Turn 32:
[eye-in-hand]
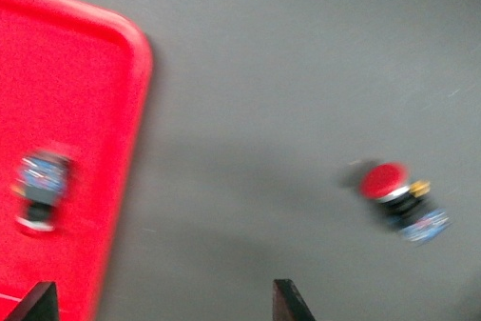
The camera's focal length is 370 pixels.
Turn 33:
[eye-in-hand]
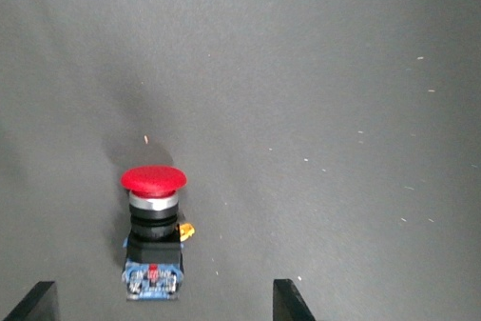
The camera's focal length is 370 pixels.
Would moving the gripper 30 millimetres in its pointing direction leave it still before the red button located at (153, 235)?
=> Yes.
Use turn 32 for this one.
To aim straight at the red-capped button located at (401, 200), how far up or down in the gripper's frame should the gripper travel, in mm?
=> 17 up
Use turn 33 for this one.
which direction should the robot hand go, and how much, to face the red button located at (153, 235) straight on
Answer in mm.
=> 11 left and 16 up
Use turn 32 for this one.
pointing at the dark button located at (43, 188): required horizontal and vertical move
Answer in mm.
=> 119 left and 28 up
